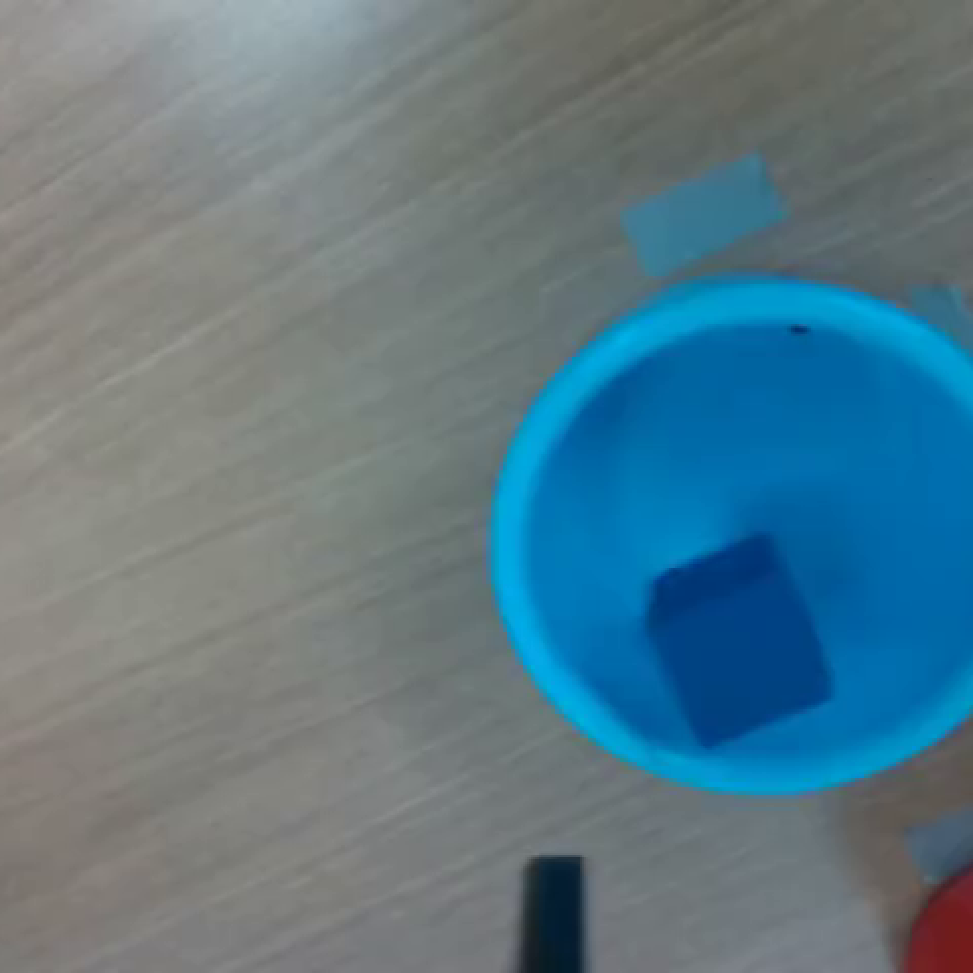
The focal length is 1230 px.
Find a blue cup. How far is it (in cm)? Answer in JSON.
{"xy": [515, 548], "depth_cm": 23.3}
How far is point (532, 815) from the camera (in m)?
0.332
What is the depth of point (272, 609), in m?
0.316
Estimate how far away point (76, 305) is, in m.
0.293
